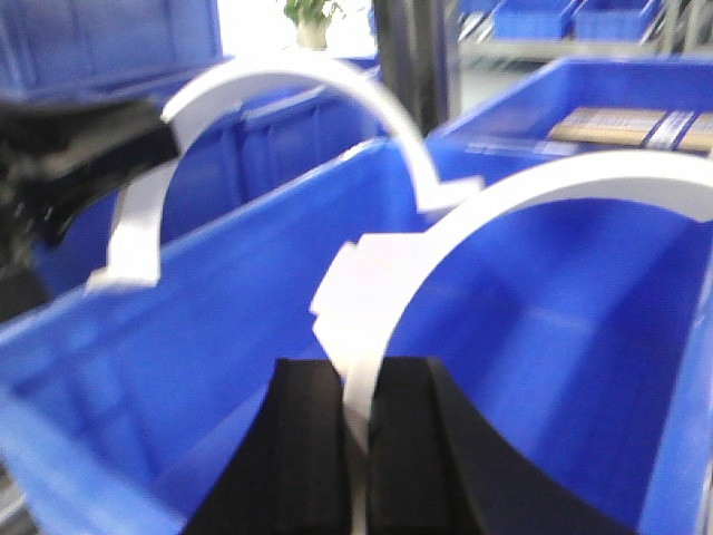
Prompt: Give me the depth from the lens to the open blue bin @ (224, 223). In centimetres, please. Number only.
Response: 40.9

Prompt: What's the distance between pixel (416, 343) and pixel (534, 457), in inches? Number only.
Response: 6.0

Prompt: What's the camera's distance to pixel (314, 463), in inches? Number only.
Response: 3.2

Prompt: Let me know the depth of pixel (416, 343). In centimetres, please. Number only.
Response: 52.0

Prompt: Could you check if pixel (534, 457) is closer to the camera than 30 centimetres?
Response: no

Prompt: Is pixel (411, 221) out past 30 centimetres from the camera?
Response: yes

